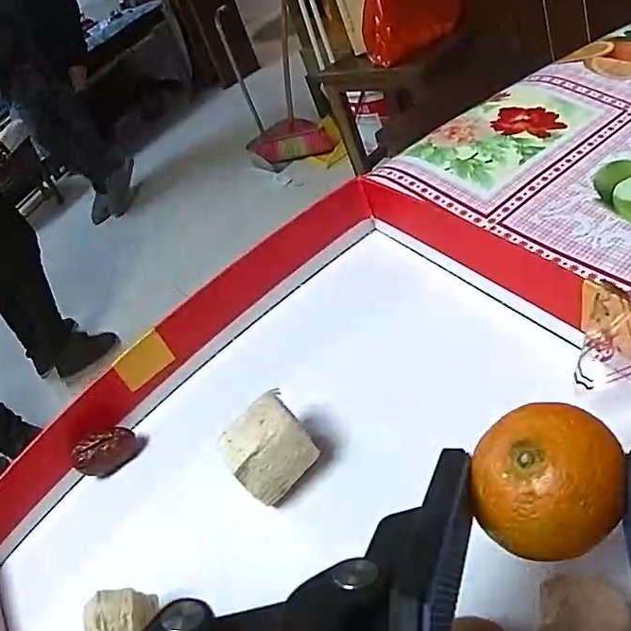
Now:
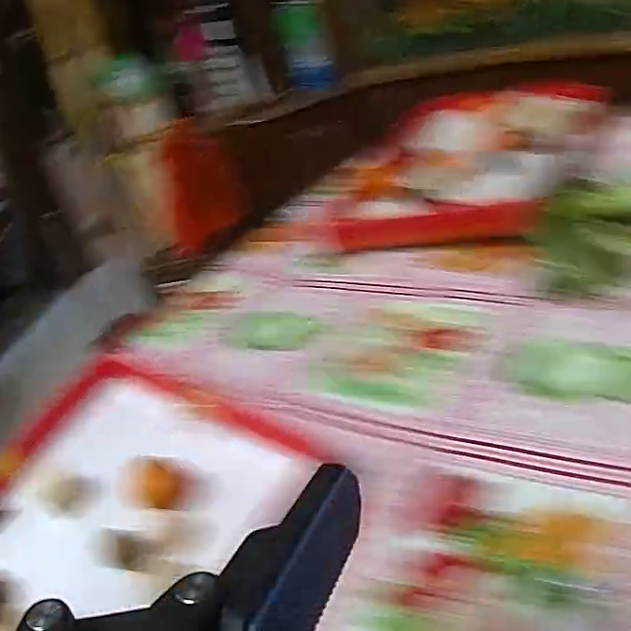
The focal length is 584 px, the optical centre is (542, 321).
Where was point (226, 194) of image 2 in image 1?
[439, 5]
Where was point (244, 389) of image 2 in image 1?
out of view
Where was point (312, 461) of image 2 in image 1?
out of view
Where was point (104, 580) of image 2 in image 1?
out of view
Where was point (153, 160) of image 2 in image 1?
out of view
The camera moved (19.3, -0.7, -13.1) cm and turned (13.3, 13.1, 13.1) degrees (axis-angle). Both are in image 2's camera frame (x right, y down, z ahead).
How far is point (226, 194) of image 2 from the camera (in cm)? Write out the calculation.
Same point in image 1: (439, 5)
Lens distortion: too large to triangulate
Depth ≈ 139.5 cm
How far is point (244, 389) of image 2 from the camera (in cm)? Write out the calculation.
Same point in image 1: out of view, so can't triangulate
Depth ≈ 34.8 cm
